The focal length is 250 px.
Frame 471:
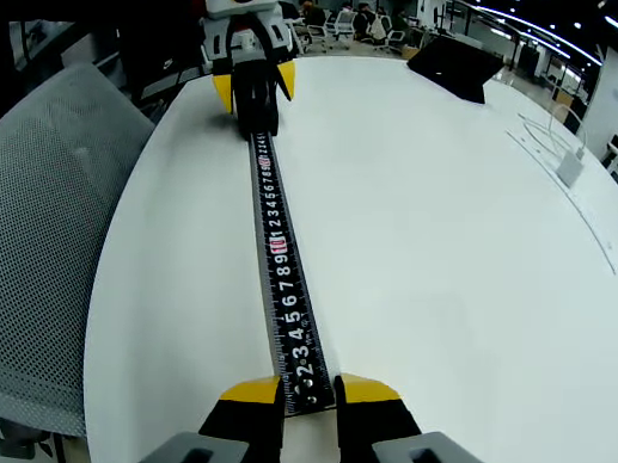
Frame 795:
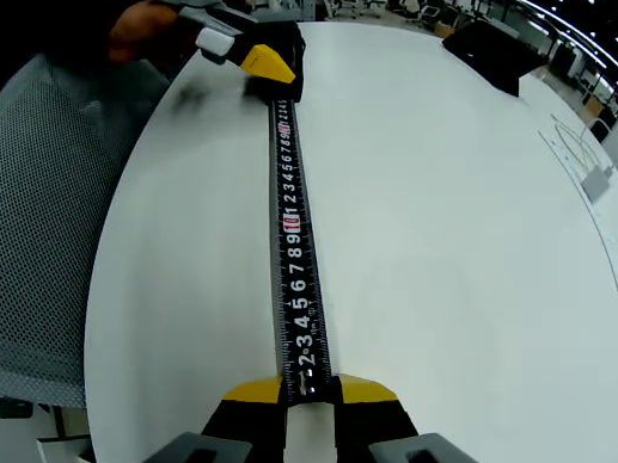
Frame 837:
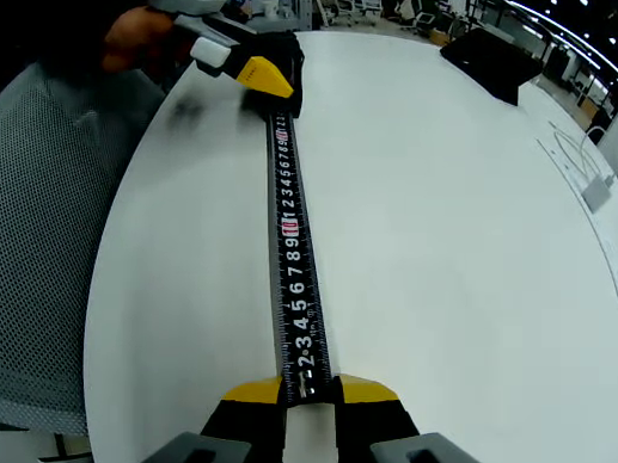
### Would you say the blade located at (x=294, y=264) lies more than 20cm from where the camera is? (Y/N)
N

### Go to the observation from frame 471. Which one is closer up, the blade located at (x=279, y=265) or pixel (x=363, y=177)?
The blade located at (x=279, y=265)

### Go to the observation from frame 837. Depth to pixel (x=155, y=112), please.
29.6cm

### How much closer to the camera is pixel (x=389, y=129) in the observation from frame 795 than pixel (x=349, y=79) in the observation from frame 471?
19.6cm

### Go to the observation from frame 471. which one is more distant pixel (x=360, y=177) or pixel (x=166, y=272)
Pixel (x=360, y=177)

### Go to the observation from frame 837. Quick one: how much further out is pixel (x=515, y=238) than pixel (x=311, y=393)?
6.9cm

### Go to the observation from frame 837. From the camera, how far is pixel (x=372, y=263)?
15.6cm

